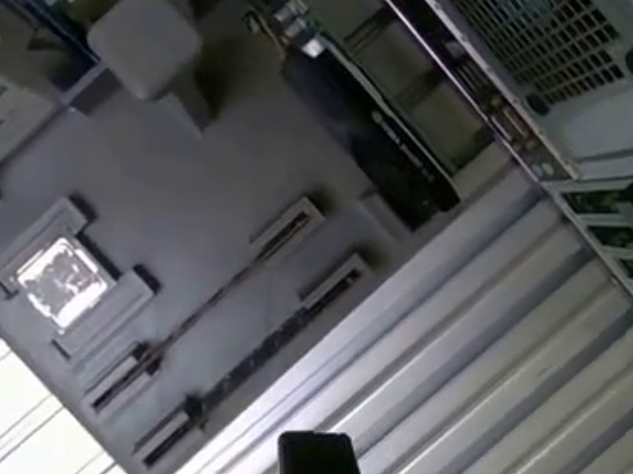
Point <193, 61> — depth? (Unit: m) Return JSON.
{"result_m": 0.232}
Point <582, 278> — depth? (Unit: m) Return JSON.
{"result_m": 0.389}
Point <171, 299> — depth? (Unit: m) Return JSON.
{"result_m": 0.367}
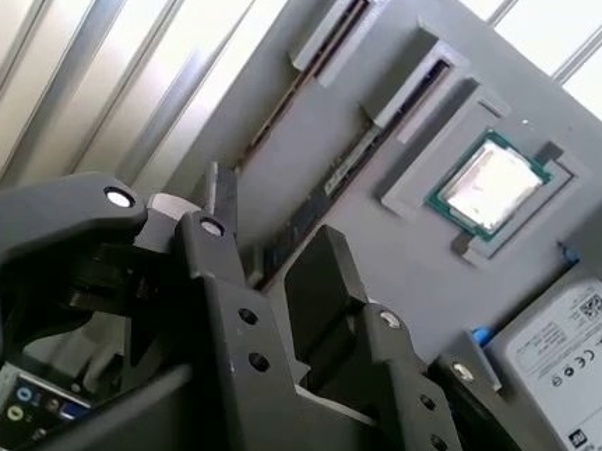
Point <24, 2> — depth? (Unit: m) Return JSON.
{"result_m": 0.197}
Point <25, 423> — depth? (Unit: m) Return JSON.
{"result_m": 0.241}
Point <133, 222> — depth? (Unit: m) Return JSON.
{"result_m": 0.099}
